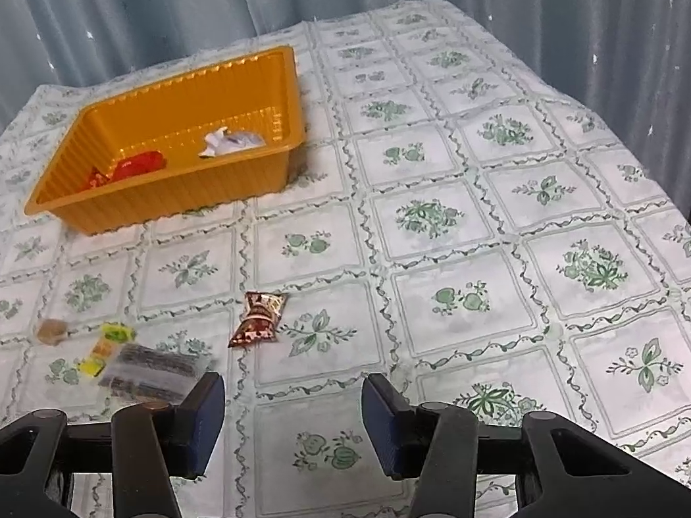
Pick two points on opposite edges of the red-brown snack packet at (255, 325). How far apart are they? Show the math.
Actual span ~ 3.8 cm
Opposite edges: (251, 344), (264, 293)
Apparent span = sqrt((264 - 251)**2 + (344 - 293)**2) = 53 px
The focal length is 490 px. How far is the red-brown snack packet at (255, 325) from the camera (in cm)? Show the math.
Distance = focal length * actual span / apparent span = 490 * 3.8 / 53 = 35.1 cm
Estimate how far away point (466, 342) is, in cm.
29.4
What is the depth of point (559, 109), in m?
0.431
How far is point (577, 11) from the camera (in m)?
0.743
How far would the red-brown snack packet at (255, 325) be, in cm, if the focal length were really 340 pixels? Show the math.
Distance = focal length * actual span / apparent span = 340 * 3.8 / 53 = 24.4 cm
